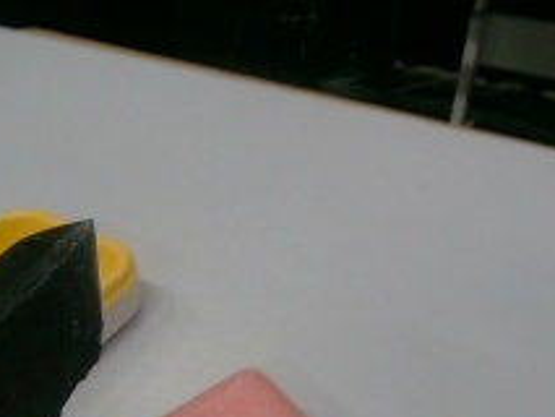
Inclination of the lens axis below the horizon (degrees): 34
